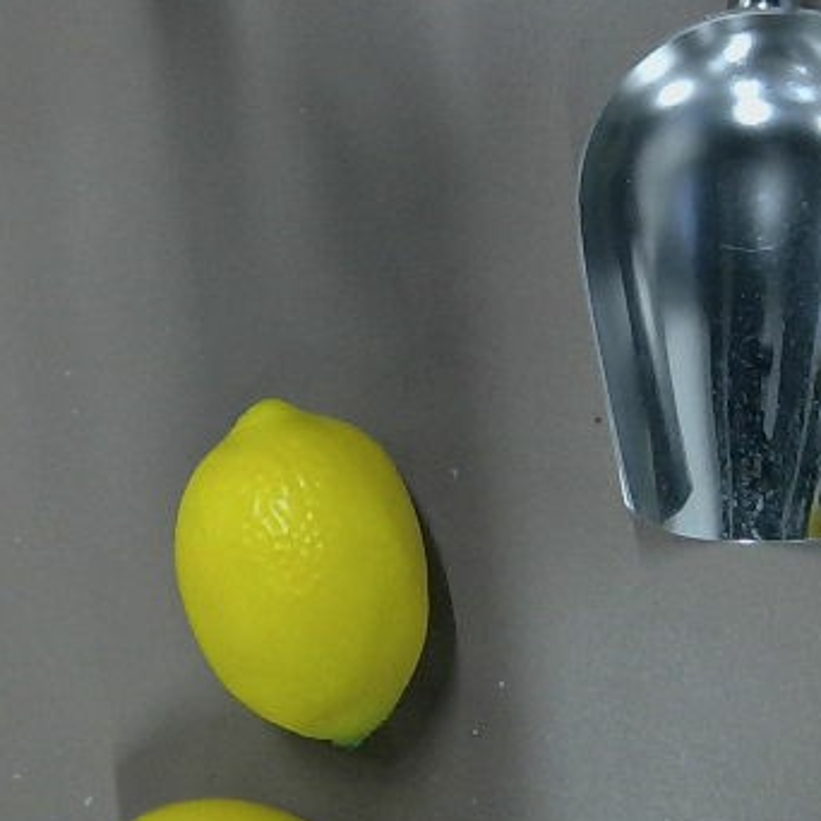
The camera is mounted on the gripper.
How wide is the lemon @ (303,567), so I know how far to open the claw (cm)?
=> About 6.9 centimeters.
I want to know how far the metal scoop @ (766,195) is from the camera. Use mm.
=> That's 286 millimeters.
